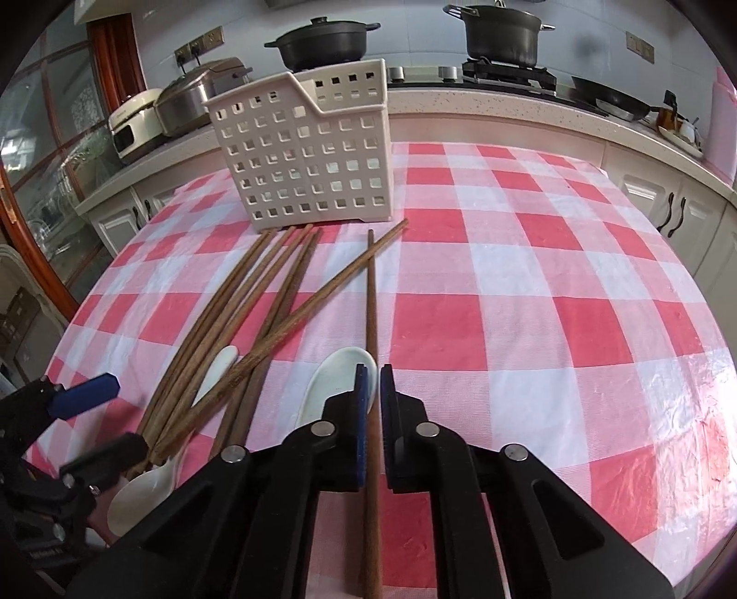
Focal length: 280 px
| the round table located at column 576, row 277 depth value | 18 cm |
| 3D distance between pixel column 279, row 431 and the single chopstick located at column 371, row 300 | 10 cm |
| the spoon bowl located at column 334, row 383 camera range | 15 cm |
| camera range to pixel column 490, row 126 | 38 cm |
